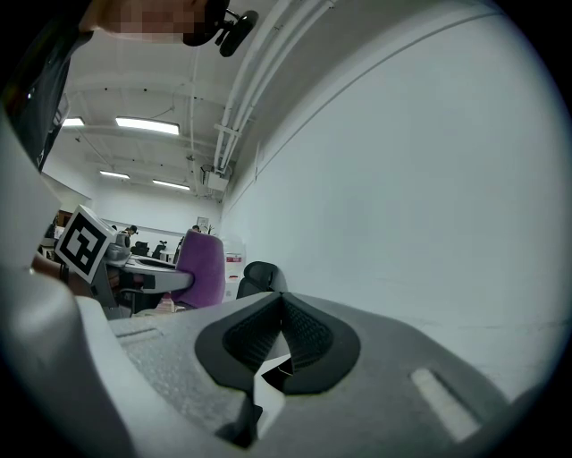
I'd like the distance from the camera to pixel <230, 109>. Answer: 1.23 meters
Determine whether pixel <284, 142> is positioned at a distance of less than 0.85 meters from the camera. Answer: no
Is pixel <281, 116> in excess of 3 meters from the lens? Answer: no
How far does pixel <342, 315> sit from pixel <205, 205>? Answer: 5.19 meters
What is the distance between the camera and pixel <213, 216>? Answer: 4.40 meters
